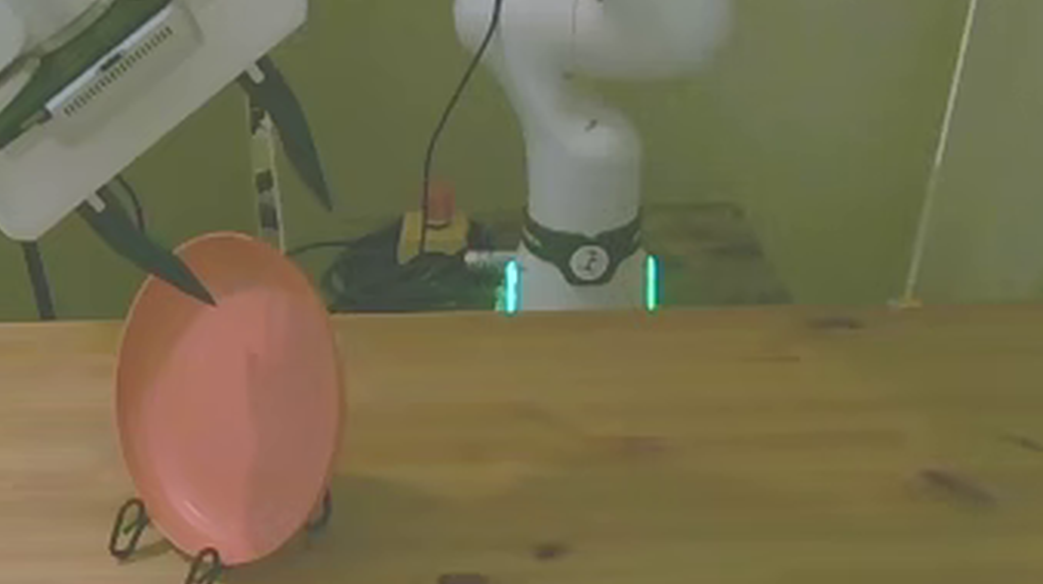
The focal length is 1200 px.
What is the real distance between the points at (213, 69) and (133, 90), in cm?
4.2
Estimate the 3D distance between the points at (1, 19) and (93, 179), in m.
0.098
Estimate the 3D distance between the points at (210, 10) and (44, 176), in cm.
11.9
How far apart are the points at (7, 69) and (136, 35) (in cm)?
6.7
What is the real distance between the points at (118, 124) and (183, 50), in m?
0.050
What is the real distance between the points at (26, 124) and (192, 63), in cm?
8.8
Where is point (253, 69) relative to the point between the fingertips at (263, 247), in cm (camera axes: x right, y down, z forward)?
0.3, -8.5, -6.5
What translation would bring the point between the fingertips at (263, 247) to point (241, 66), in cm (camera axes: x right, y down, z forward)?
-0.4, -8.7, -6.5
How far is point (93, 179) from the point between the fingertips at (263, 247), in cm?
11.1
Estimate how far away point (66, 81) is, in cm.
59.5
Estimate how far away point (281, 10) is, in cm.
61.3
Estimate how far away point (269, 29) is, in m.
0.616
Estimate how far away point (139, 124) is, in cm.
61.6
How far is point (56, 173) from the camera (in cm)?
61.3
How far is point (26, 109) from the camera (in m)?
0.594
